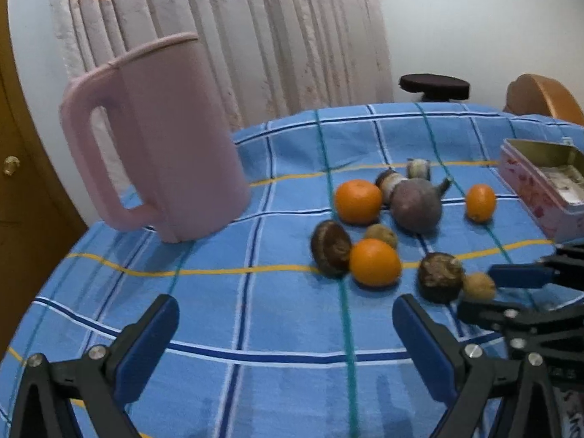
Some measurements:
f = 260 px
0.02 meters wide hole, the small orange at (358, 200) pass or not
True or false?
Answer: false
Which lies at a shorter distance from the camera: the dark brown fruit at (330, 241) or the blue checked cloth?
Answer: the blue checked cloth
